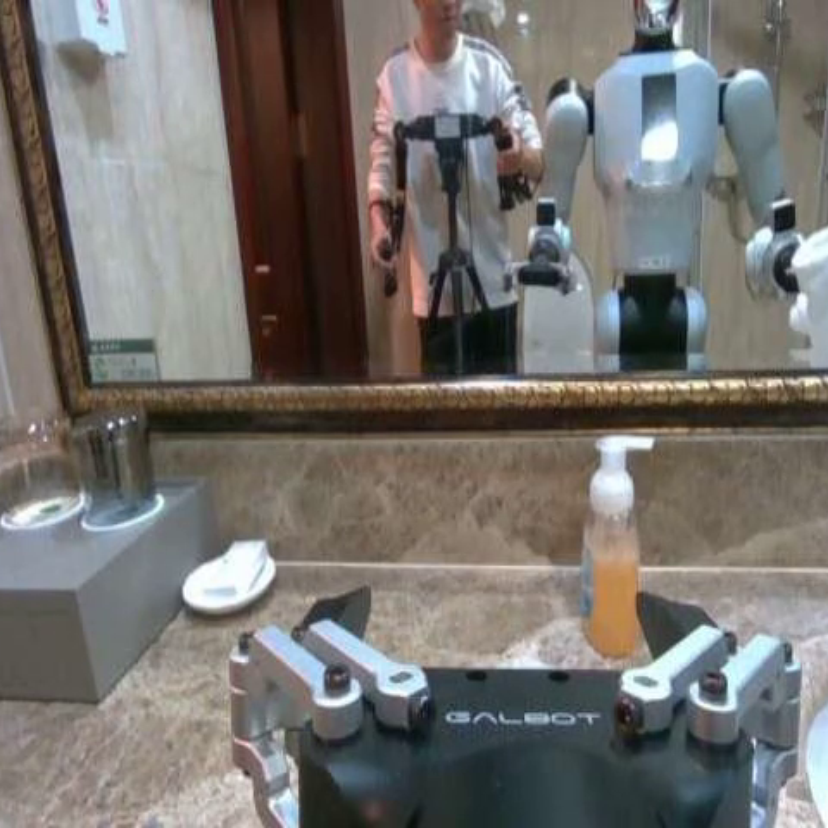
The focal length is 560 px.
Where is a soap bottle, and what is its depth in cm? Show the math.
Position in the image: (611, 575)
Opposite edges: (584, 545), (637, 549)
Span in the image = sqrt((637 - 584)**2 + (549 - 545)**2) = 53 px
True span ~ 4.9 cm
Depth = focal length * true span / span in the image = 560 * 4.9 / 53 = 51.8 cm
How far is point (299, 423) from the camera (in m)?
0.66
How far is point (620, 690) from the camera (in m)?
0.13
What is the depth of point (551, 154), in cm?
131.5
